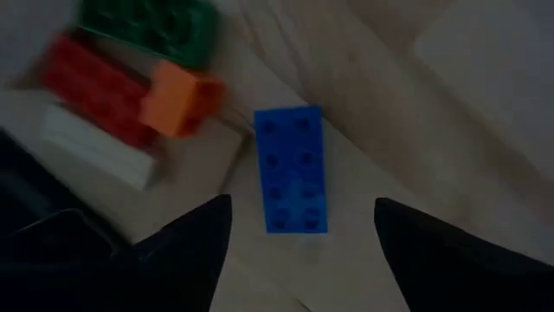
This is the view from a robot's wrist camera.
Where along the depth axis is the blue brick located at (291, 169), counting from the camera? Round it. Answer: 14 centimetres
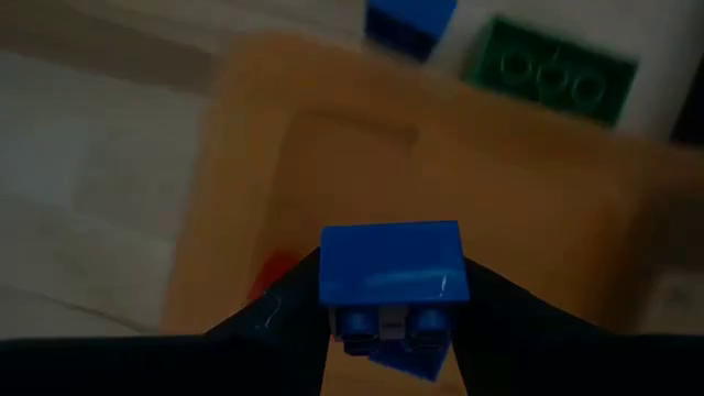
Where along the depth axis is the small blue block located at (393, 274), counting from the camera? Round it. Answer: 8 centimetres
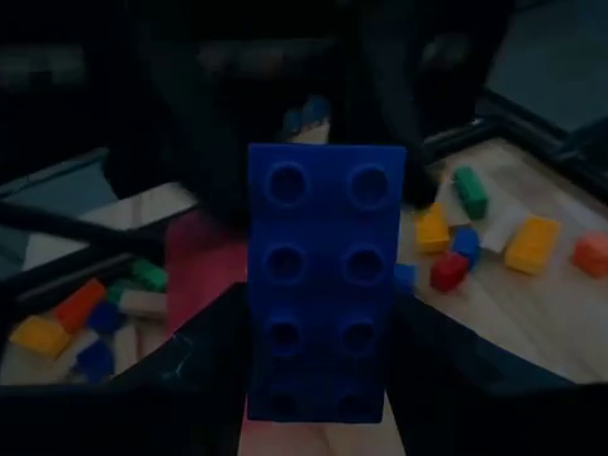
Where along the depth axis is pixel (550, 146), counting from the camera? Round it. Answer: 54 centimetres
